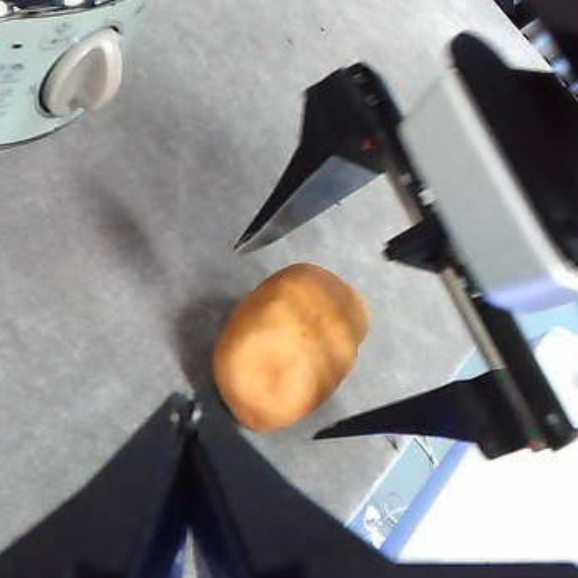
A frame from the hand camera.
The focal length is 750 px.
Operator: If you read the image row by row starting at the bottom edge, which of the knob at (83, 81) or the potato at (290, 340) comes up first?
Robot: the potato
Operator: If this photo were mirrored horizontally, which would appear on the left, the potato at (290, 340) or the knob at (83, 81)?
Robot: the potato
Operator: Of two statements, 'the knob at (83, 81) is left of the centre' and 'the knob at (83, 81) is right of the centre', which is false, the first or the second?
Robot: the second
